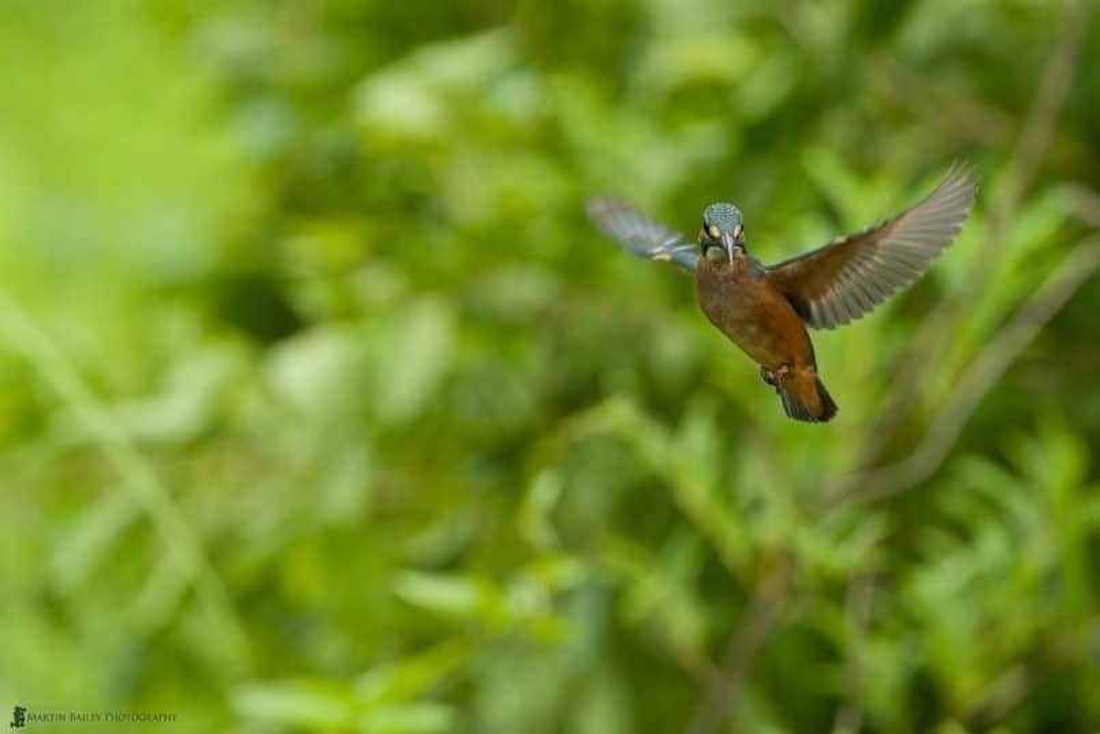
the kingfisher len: 0.23m
